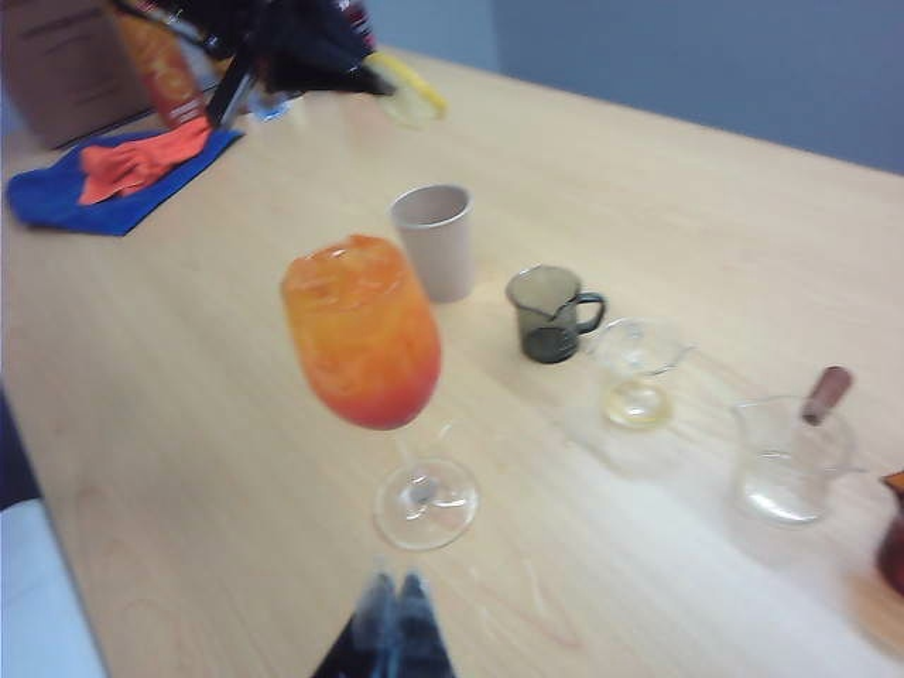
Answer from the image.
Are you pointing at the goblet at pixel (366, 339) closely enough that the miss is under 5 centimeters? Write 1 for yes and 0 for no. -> 0
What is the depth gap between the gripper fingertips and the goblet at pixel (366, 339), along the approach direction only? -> 19.9 centimeters
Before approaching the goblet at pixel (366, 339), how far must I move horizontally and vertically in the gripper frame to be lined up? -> left: 4.0 centimeters, down: 8.0 centimeters
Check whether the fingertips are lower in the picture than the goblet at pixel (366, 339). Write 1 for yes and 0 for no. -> 1
